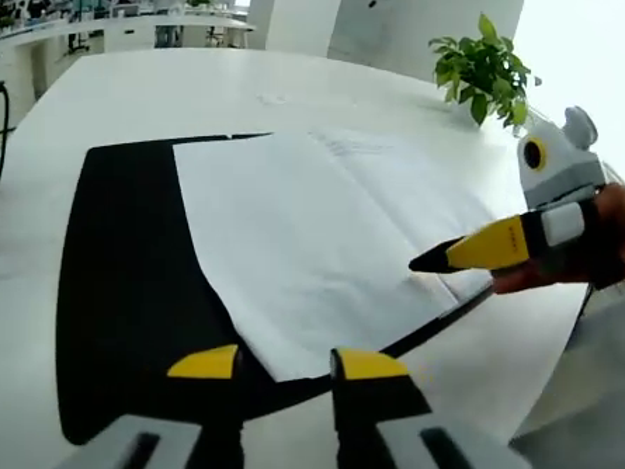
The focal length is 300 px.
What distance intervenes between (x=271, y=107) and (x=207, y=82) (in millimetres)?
181

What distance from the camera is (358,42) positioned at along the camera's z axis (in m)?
2.865

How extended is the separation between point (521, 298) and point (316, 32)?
121.04 inches

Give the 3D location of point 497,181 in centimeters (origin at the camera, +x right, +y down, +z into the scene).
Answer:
(37.8, -9.8, 50.7)

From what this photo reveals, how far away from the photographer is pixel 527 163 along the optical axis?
19.7cm

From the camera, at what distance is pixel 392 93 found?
32.79 inches

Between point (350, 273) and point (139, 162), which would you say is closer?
point (350, 273)

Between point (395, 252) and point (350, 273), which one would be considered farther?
point (395, 252)

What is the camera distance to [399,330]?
0.661 ft

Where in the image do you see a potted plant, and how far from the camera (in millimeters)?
(483,73), 705 millimeters

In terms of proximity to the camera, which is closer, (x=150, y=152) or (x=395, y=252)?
(x=395, y=252)

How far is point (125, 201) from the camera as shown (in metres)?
0.229

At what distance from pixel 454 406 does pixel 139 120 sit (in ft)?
1.590

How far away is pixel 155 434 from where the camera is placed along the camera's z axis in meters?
0.053

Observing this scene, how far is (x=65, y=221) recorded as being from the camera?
0.192 meters

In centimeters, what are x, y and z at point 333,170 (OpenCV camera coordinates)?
(2.5, -7.4, 33.9)

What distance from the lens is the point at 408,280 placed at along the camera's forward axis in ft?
0.781

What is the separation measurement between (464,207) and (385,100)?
0.498m
